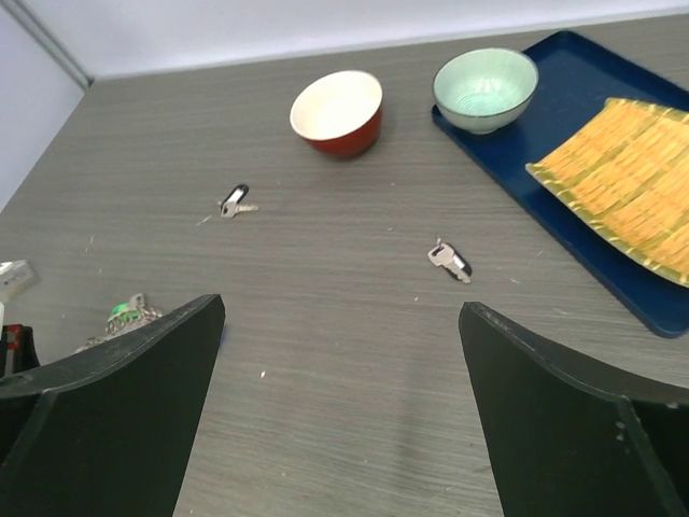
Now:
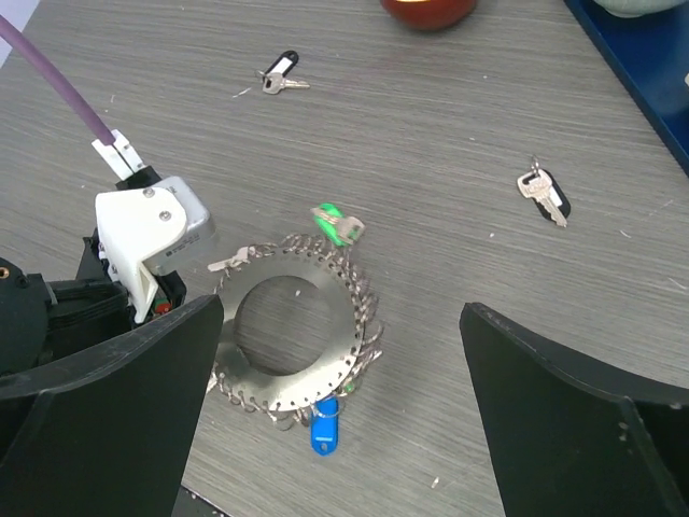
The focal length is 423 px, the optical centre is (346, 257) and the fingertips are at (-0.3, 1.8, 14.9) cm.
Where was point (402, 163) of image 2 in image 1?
[338, 255]
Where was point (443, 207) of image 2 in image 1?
[374, 284]
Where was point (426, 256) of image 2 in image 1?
[367, 325]
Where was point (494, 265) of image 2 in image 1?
[422, 322]
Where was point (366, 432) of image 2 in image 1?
[335, 488]
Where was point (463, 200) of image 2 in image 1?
[389, 276]
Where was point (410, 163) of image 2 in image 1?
[345, 254]
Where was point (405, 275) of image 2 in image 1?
[351, 342]
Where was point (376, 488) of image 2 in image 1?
out of view
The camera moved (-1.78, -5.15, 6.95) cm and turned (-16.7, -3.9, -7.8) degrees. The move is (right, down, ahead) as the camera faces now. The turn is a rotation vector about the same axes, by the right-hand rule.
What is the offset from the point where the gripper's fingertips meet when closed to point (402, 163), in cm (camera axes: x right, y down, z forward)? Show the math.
Same point in image 1: (338, 255)
Lens distortion: small
Corrected for the turn = (338, 255) rotated by (16.7, 3.9, 7.8) degrees = (376, 129)
Shift in y = 129 − 163 = -34 px
Pixels from centre = 129 − 257 = -128 px
Depth = (focal length × move down − pixels from centre × move ahead) / shift = (423 × (-5.15) − (-128) × 6.95) / (-34) = (-2178.45 − (-889.6)) / (-34) = -1288.85 / (-34) = 37.9 cm
Right of the camera = (x − centre x) × depth / focal length = (402 − 346) × 37.9 / 423 = 5.0 cm
Down from the camera = (y − centre y) × depth / focal length = (163 − 257) × 37.9 / 423 = -8.4 cm
Offset = (right, down, depth) − fingertips = (5.0, -8.4, 37.9) − (-0.3, 1.8, 14.9) = (5.3, -10.2, 23.0) cm
Is that point where the fingertips would close? no
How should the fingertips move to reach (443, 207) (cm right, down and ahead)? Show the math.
Same point in image 1: (374, 284)
Lens distortion: small
Corrected for the turn = (374, 284) rotated by (16.7, 3.9, 7.8) degrees = (409, 165)
Shift in y = 165 − 207 = -42 px
Pixels from centre = 165 − 257 = -92 px
Depth = (focal length × move down − pixels from centre × move ahead) / shift = (423 × (-5.15) − (-92) × 6.95) / (-42) = (-2178.45 − (-639.4)) / (-42) = -1539.05 / (-42) = 36.6 cm
Right of the camera = (x − centre x) × depth / focal length = (443 − 346) × 36.6 / 423 = 8.4 cm
Down from the camera = (y − centre y) × depth / focal length = (207 − 257) × 36.6 / 423 = -4.3 cm
Offset = (right, down, depth) − fingertips = (8.4, -4.3, 36.6) − (-0.3, 1.8, 14.9) = (8.7, -6.1, 21.7) cm
Is that point where the fingertips would close? no
